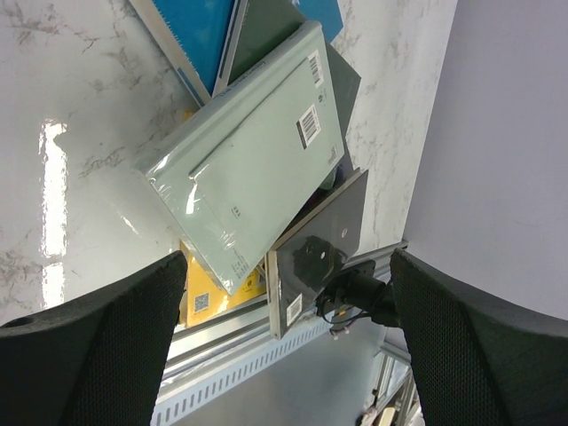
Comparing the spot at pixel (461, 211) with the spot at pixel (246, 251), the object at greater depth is the spot at pixel (461, 211).
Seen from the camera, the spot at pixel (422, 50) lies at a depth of 670 mm.
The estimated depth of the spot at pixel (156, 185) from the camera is 221 mm.
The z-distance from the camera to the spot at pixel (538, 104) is 704 mm.
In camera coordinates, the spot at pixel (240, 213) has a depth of 290 mm.
